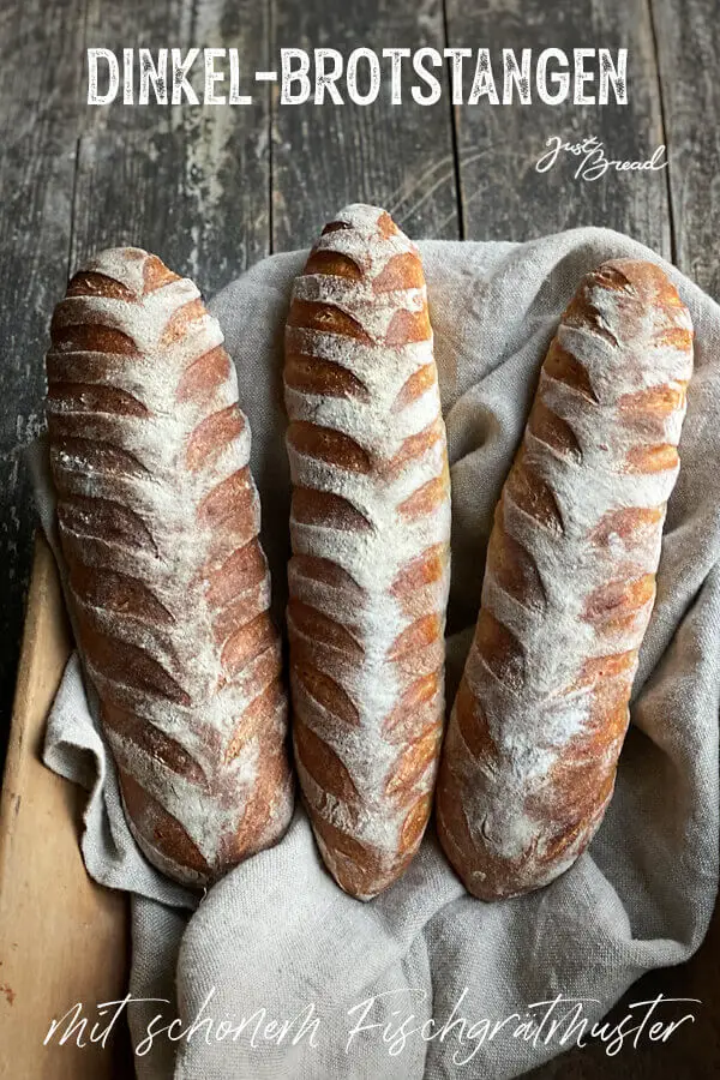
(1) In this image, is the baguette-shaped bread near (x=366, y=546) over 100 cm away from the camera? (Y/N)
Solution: N.
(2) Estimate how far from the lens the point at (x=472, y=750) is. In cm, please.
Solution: About 77.1 cm.
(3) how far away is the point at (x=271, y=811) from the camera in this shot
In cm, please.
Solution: About 78.0 cm.
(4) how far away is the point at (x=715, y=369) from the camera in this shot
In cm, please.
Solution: About 80.5 cm.
